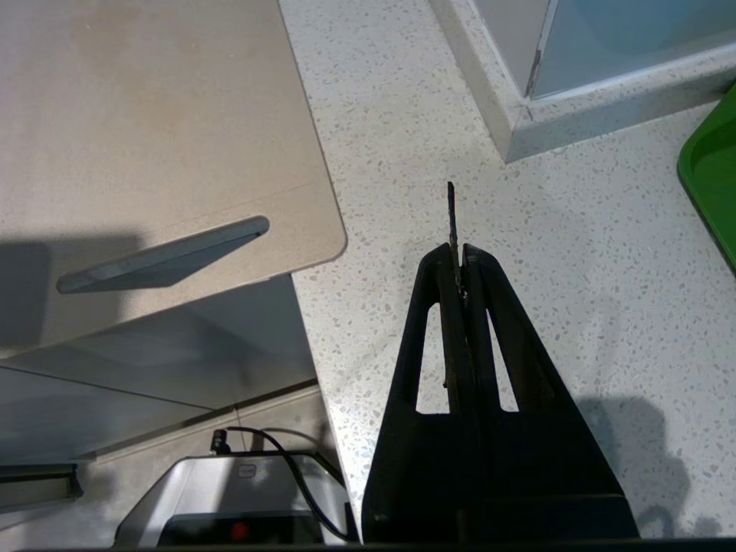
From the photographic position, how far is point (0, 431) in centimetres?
72.0

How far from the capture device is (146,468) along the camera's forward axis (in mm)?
1106

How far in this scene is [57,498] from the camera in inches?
41.09

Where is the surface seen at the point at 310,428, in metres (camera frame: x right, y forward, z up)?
(-0.118, 1.072, -0.322)

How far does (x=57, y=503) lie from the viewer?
1.048 m

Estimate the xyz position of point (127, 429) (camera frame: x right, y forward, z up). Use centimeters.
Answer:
(-42.7, 93.3, -27.5)

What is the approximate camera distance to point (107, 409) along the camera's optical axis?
76.7 centimetres

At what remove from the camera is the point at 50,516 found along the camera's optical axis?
1.093 meters

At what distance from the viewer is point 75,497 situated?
1093mm

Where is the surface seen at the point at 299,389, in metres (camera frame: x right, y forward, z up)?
(-0.146, 1.104, -0.246)

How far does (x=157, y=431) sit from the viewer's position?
1.085 m

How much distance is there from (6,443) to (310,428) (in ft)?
1.664

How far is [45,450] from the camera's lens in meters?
0.901
